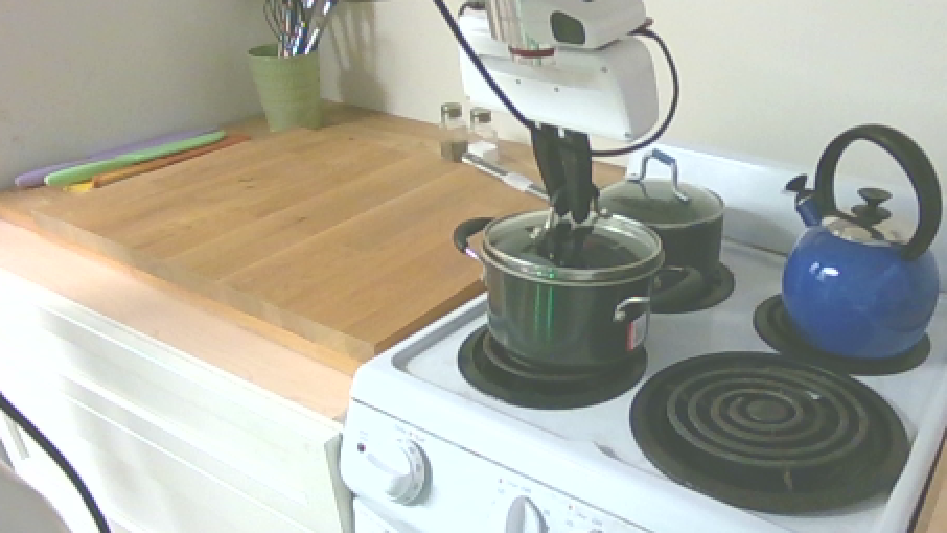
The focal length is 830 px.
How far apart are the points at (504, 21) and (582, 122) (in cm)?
9.8
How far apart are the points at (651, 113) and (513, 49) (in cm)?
12.5
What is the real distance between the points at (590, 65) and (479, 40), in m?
0.127
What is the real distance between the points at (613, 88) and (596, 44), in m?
0.036
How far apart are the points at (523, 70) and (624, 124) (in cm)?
11.2
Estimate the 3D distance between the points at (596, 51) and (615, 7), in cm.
3.6
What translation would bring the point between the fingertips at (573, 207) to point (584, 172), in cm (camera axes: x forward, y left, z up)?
-3.0, -1.0, 2.8
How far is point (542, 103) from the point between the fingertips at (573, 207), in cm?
11.2
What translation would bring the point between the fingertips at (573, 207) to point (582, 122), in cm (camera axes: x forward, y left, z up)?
-9.6, -0.9, 5.9
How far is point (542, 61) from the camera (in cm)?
67.2
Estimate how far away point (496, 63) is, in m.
0.711
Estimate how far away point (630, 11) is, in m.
0.618
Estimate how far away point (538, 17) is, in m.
0.619
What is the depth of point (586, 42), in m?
0.607
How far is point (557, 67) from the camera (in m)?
0.664
